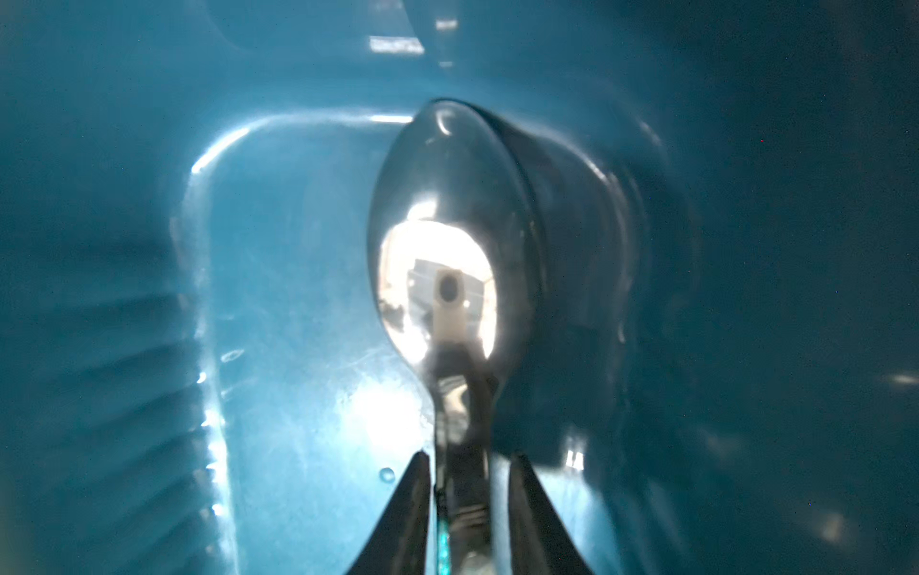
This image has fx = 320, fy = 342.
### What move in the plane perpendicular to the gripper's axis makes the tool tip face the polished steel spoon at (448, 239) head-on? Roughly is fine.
left 0 cm, up 6 cm

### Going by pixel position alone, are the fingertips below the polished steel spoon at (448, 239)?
yes

